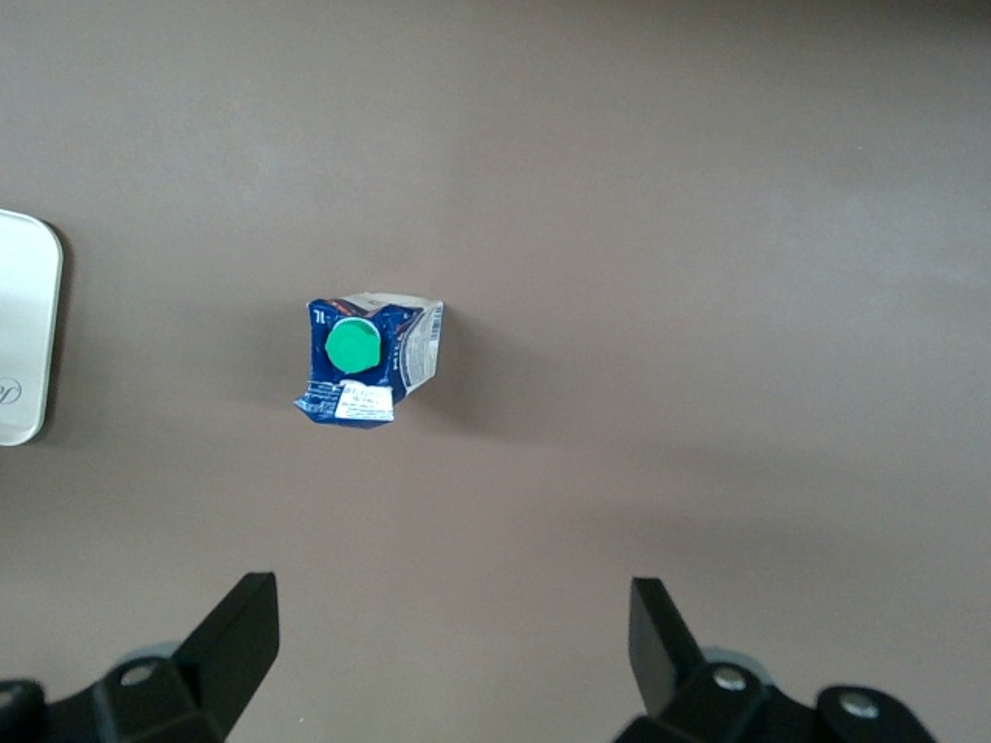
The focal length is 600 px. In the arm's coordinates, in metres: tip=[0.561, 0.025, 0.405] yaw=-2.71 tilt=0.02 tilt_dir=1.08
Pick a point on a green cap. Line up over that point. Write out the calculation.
Green cap: at (352, 347)
Where the gripper would land: (491, 381)
Gap right in the picture ~ -0.080 m
Gap up in the picture ~ 0.050 m
Picture right, in the arm's axes = (cos(yaw), sin(yaw)) = (cos(-2.71), sin(-2.71)) = (-0.908, -0.418)
Picture up, in the arm's axes = (-sin(yaw), cos(yaw)) = (0.418, -0.908)
Move = gap right * picture right + gap up * picture up = -0.080 * (-0.908, -0.418) + 0.050 * (0.418, -0.908) = (0.094, -0.012) m
Target = tip + move = (0.561, 0.025) + (0.094, -0.012) = (0.655, 0.013) m
Length of the move = sqrt(0.094**2 + (-0.012)**2) = 0.095 m
Already lined up (within 0.02 m)? 0.095 >= 0.02, so no
